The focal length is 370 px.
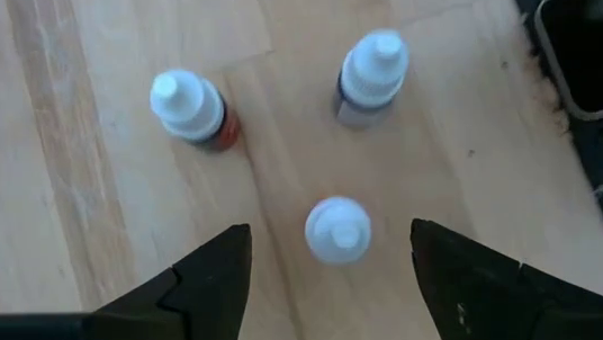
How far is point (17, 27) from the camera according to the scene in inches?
5.35

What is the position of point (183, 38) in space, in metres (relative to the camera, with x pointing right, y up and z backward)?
(-0.044, 0.049, -0.135)

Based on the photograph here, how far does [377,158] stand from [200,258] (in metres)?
0.075

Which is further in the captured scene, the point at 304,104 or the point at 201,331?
the point at 304,104

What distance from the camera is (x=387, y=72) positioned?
0.294 feet

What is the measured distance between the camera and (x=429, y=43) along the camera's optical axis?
0.134 meters

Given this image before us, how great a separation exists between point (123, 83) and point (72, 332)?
0.387 feet

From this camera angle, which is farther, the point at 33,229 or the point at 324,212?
the point at 33,229

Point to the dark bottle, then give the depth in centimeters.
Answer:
(371, 78), 9.2 centimeters

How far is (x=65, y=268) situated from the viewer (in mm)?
128

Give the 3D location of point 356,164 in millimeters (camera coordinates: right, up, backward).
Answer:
(19, 2, -130)

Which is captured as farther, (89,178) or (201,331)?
(89,178)

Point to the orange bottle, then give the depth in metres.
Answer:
(191, 109), 0.093 metres

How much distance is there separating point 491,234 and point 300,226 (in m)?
0.066

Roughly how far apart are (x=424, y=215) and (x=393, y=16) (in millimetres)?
74

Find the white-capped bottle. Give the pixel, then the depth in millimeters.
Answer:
[338,231], 84 millimeters

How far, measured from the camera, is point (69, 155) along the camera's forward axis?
0.431 ft

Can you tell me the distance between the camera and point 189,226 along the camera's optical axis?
12.9cm

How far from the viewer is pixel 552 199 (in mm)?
129

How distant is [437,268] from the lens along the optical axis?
0.299ft
